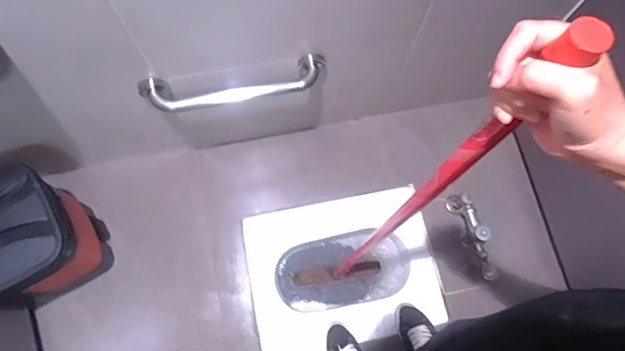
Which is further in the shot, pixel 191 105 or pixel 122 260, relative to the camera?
pixel 122 260

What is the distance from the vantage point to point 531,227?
131.3 cm

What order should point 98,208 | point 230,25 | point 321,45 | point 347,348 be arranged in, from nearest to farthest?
point 230,25
point 321,45
point 347,348
point 98,208

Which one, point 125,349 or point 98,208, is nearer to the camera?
point 125,349

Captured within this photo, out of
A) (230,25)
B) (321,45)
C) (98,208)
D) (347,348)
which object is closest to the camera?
(230,25)

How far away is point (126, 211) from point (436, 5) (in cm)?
103.4

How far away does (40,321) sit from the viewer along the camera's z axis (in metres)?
1.213

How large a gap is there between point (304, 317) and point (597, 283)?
2.830 ft

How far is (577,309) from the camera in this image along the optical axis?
0.369m

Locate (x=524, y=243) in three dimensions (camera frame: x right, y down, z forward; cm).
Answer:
(63.6, 20.5, 131.2)

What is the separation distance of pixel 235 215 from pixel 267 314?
1.023 ft

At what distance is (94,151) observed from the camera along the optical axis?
127.8 cm

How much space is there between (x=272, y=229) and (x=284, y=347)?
1.104 feet

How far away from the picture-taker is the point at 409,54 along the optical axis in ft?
3.763

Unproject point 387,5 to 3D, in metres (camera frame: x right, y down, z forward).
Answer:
(0.172, -0.390, 1.007)

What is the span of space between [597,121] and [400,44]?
866 millimetres

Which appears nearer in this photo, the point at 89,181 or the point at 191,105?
the point at 191,105

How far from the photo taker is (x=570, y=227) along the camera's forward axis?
129.6 centimetres

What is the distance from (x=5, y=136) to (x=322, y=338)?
993 millimetres

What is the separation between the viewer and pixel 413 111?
1.400 m

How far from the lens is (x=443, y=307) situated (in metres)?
1.278

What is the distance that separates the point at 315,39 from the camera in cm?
105.4

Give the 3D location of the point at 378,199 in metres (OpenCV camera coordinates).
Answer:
(0.209, 0.076, 1.383)
